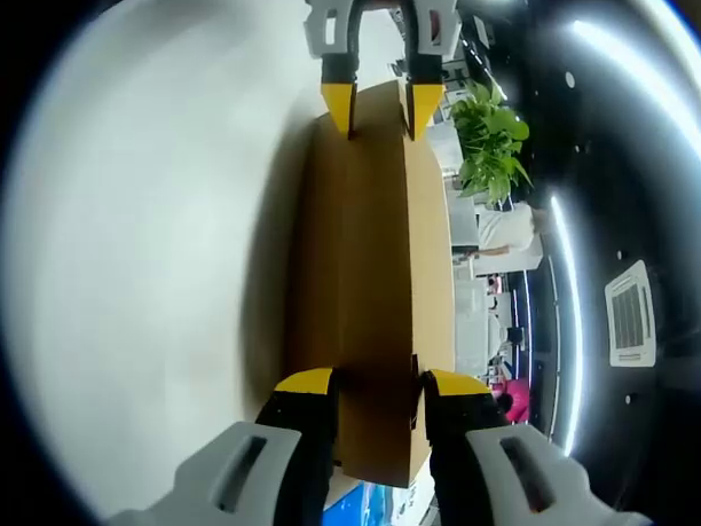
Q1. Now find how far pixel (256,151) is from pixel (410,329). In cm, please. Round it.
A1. ~17 centimetres.

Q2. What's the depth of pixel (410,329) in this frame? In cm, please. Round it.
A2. ~11 centimetres.

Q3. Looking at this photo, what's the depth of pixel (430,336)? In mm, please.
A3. ~140 millimetres.

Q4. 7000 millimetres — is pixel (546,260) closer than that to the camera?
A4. Yes.

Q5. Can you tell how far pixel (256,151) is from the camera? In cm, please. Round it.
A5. ~17 centimetres.

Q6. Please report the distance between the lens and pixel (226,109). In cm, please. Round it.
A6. ~14 centimetres.

